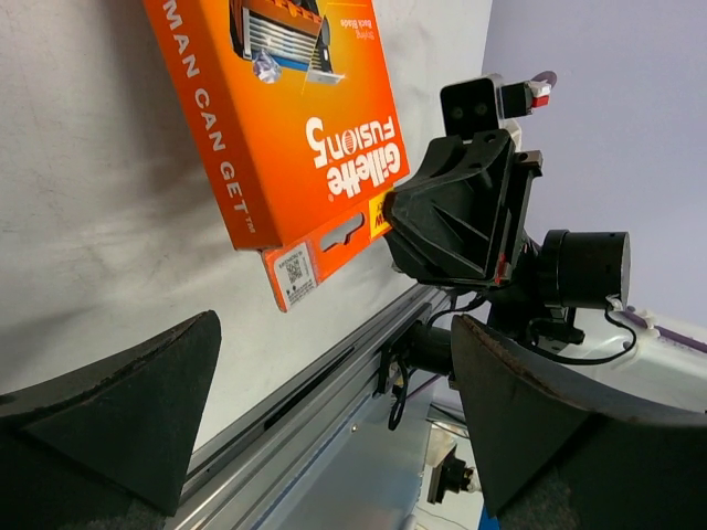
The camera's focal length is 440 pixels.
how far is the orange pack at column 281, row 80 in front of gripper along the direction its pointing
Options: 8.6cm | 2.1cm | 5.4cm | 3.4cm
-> 5.4cm
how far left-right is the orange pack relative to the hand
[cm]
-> left 1.8cm
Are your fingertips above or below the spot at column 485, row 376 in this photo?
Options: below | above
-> above
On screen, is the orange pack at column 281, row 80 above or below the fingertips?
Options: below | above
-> above
